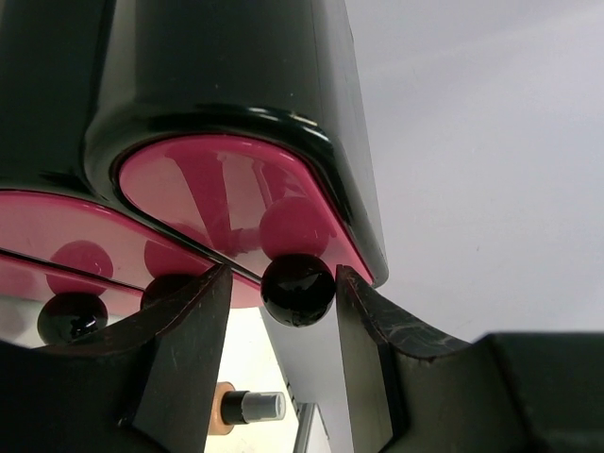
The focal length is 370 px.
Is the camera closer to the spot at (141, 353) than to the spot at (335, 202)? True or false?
True
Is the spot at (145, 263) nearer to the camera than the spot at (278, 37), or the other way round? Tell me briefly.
The spot at (278, 37) is in front.
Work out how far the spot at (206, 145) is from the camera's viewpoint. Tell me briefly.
Looks like 7.7cm.
